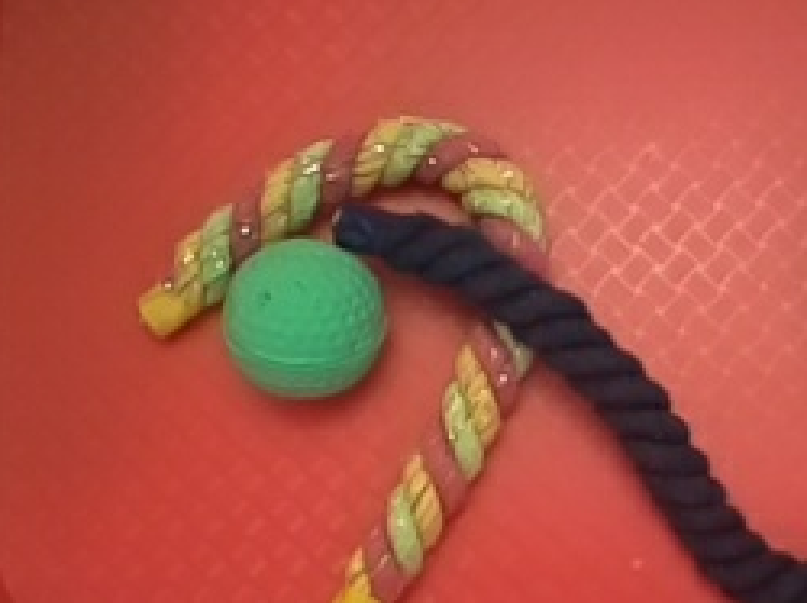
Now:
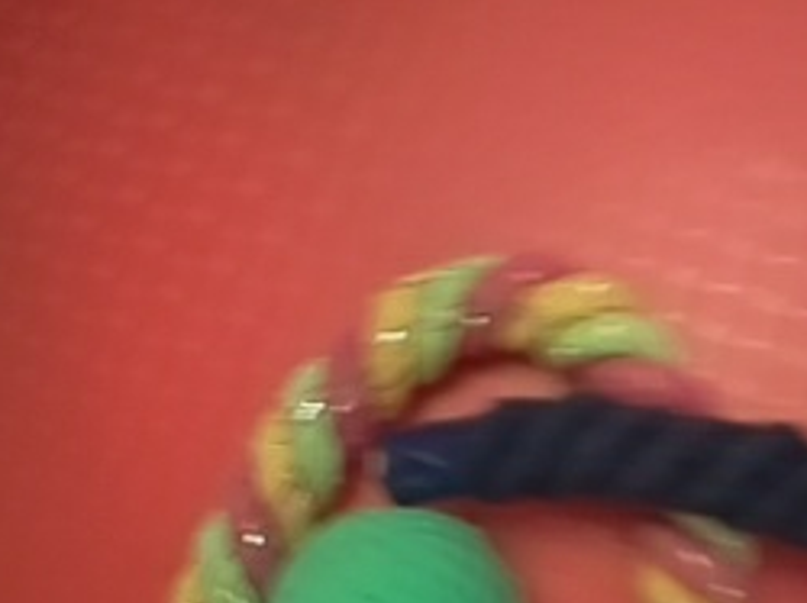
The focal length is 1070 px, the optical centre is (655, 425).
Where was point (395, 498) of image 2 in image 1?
[336, 240]
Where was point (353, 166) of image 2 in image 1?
[401, 29]
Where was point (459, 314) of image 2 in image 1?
[422, 152]
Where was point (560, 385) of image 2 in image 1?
[461, 219]
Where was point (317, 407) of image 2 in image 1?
[313, 169]
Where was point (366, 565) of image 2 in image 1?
[304, 267]
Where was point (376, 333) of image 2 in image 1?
[368, 141]
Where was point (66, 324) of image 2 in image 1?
[179, 44]
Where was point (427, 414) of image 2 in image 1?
[377, 202]
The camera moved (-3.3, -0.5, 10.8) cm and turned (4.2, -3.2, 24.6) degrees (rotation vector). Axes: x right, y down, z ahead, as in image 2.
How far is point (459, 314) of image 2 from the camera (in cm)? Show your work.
In image 1: (422, 152)
Lens distortion: small
Corrected for the turn = (422, 152) rotated by (-4.2, 3.2, -24.6) degrees = (411, 340)
Parallax in x = 411 − 459 = -48 px
Pixels from centre = 411 − 655 = -244 px
Depth = (focal length × move right − pixels from centre × move ahead) / parallax = (1070 × (-3.3) − (-244) × 10.8) / (-48) = (-3531 − (-2635.2)) / (-48) = -895.8 / (-48) = 18.7 cm
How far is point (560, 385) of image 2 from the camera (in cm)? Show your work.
In image 1: (461, 219)
Lens distortion: small
Corrected for the turn = (461, 219) rotated by (-4.2, 3.2, -24.6) degrees = (472, 383)
Parallax in x = 472 − 560 = -88 px
Pixels from centre = 472 − 655 = -183 px
Depth = (focal length × move right − pixels from centre × move ahead) / parallax = (1070 × (-3.3) − (-183) × 10.8) / (-88) = (-3531 − (-1976.4)) / (-88) = -1554.6 / (-88) = 17.7 cm
